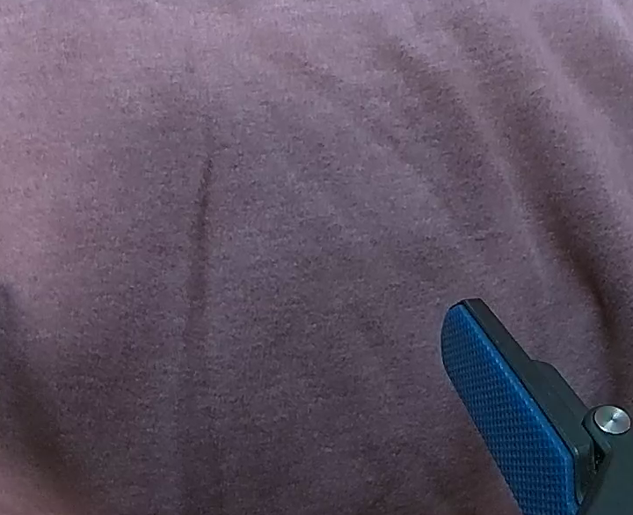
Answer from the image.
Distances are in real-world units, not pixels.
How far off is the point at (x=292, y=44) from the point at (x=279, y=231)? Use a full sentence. The distance from the point at (x=279, y=231) to the point at (x=292, y=44) is 5.6 cm.
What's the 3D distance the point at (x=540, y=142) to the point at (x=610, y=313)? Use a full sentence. The estimated distance from the point at (x=610, y=313) to the point at (x=540, y=142) is 5.4 cm.
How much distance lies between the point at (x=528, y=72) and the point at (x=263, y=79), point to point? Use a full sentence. The direct distance between the point at (x=528, y=72) and the point at (x=263, y=79) works out to 8.4 cm.
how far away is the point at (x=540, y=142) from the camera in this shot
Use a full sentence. The point at (x=540, y=142) appears at a camera distance of 14.9 cm.
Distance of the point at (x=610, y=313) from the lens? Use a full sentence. The point at (x=610, y=313) sits 14.0 cm from the camera.
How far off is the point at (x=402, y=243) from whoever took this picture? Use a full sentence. The point at (x=402, y=243) has a depth from the camera of 13.9 cm.
